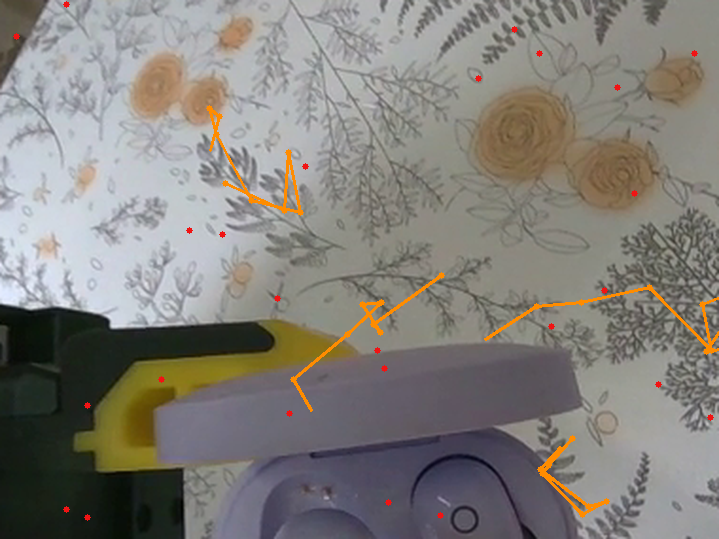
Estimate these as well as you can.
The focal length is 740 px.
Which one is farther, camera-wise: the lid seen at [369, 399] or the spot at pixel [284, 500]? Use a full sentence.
Depth comparison of the lid seen at [369, 399] and the spot at pixel [284, 500]: the farther is the spot at pixel [284, 500].
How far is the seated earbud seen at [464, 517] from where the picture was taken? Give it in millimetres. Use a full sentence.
Relative to the camera, the seated earbud seen at [464, 517] sits at a depth of 112 mm.
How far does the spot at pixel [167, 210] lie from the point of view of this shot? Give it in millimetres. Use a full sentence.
The spot at pixel [167, 210] appears at a camera distance of 384 mm.
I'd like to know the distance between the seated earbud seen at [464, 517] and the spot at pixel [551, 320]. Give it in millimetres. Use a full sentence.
Measured in 3D, the distance from the seated earbud seen at [464, 517] to the spot at pixel [551, 320] is 171 mm.
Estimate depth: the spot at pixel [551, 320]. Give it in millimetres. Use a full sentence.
The camera sees the spot at pixel [551, 320] at a depth of 273 mm.
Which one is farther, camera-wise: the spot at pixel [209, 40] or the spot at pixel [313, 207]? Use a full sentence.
Between the spot at pixel [209, 40] and the spot at pixel [313, 207], the object deeper in the scene is the spot at pixel [209, 40].
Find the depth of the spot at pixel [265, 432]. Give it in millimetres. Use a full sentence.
From the lens, the spot at pixel [265, 432] is about 87 mm away.
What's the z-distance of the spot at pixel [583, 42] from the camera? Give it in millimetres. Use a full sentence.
The estimated depth of the spot at pixel [583, 42] from the camera is 298 mm.
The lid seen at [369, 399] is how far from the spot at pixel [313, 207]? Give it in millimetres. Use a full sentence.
The Euclidean distance from the spot at pixel [313, 207] to the lid seen at [369, 399] measures 258 mm.
